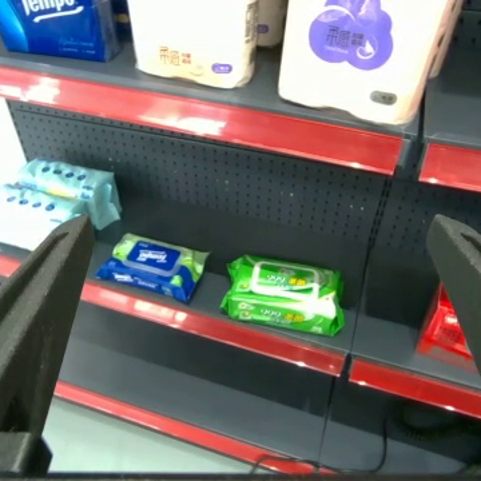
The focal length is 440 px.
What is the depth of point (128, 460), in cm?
93.4
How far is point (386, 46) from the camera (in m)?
0.41
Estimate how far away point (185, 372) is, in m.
1.01
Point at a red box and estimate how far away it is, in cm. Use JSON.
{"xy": [442, 345], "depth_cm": 67.0}
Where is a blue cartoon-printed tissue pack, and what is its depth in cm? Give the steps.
Location: (48, 27)
Opposite edges: (0, 30), (115, 30)
Size in the image = 115 - 0 = 115 px
Physical size ≈ 15.2 cm
Depth = focal length · physical size / size in the image = 440 · 15.2 / 115 = 58.2 cm
